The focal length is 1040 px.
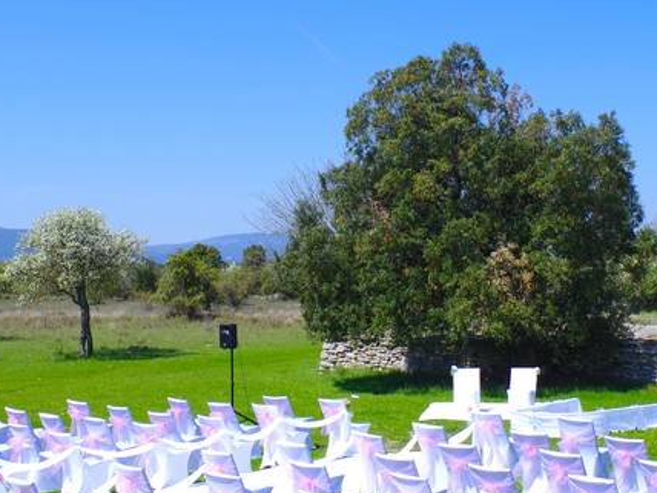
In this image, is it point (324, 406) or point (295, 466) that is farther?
point (324, 406)

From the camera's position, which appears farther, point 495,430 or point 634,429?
point 634,429

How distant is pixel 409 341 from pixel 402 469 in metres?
13.7

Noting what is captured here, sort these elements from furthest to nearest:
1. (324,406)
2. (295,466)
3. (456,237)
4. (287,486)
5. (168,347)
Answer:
(168,347) > (456,237) > (324,406) > (287,486) > (295,466)

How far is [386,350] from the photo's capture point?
26232 millimetres

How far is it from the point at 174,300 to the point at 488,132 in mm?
36624

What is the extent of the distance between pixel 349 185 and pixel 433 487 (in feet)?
41.7

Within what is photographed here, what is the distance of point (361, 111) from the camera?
23838 mm

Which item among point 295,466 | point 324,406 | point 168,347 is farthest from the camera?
point 168,347

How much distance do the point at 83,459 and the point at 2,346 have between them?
95.2 ft

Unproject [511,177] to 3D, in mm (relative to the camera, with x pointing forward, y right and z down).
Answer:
(22164, 3953, -1489)

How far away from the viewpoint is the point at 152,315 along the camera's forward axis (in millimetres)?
55796

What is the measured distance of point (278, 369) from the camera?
27724mm

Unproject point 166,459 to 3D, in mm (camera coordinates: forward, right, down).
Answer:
(13061, -1995, 2622)

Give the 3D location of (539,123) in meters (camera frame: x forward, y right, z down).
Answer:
(22.69, 4.67, -2.72)

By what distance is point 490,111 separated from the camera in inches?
918

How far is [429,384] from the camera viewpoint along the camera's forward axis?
23653mm

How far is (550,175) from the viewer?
21339mm

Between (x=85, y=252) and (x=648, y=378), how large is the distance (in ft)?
69.6

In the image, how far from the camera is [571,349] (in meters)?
23.0

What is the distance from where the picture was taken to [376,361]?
26493 mm

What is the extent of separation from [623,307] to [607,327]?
1.93ft
